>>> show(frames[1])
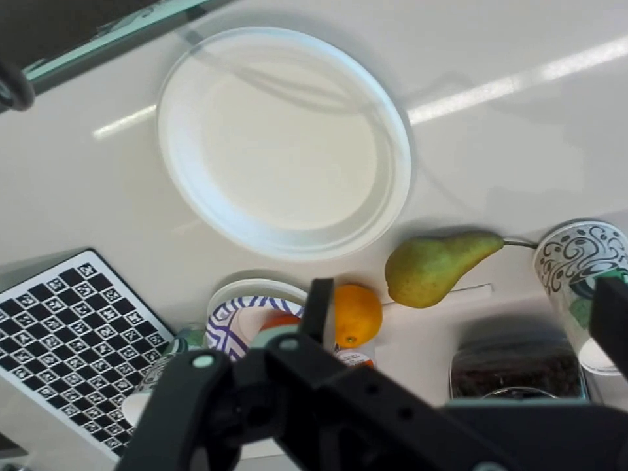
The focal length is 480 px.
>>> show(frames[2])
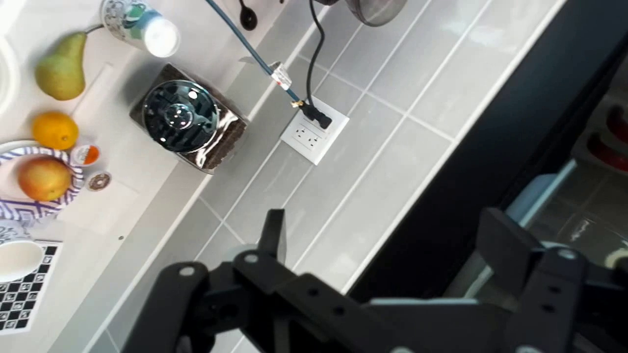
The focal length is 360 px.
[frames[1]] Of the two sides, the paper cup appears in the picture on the right.
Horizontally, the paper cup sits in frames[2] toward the left.
